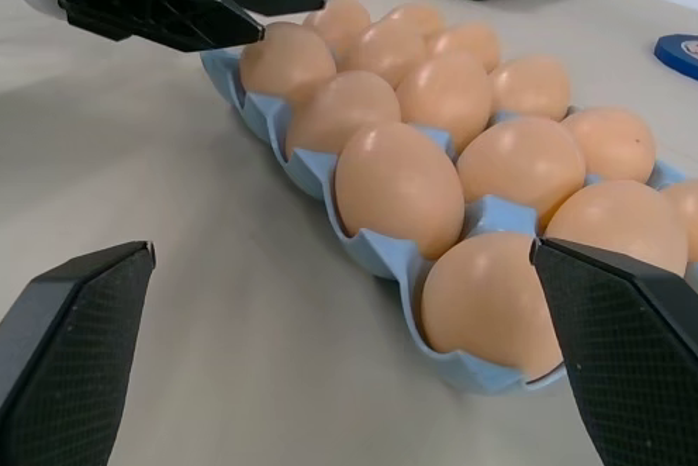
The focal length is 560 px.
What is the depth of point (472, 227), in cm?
18.6
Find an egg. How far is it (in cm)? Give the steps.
Position in the image: (398, 189)
Opposite edges: (337, 168), (463, 205)
Span in the image = √((463 - 337)² + (205 - 168)²) = 131 px
True span ≈ 4.5 cm
Depth = focal length · true span / span in the image = 560 · 4.5 / 131 = 19.2 cm
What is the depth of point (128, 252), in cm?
9.2
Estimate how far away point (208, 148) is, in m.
0.27
